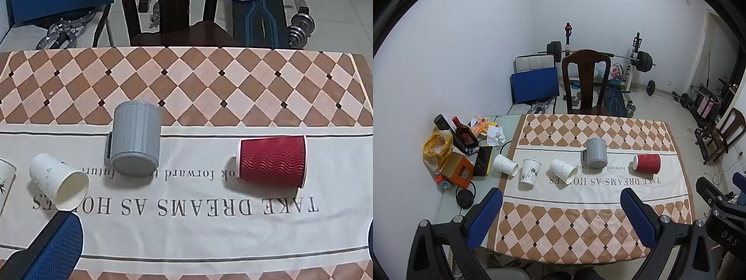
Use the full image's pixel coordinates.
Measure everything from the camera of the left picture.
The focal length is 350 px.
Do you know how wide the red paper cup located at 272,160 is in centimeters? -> Close to 10.6 cm.
